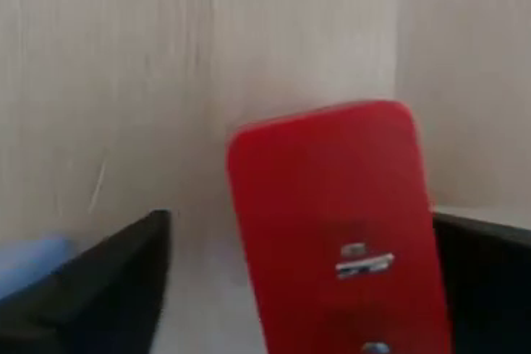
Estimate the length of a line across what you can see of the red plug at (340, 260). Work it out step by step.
Real size: about 2.9 cm
Edge pixels: (250, 279), (436, 241)
Size in pixels = sqrt((436 - 250)^2 + (279 - 241)^2) = 190 px
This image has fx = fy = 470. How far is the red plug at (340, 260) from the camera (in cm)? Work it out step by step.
Distance = focal length * real size / size in pixels = 470 * 2.9 / 190 = 7.2 cm
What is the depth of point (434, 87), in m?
0.120
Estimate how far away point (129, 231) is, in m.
0.091
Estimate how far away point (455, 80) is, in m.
0.120
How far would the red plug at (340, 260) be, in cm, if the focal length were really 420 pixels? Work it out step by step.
Distance = focal length * real size / size in pixels = 420 * 2.9 / 190 = 6.4 cm
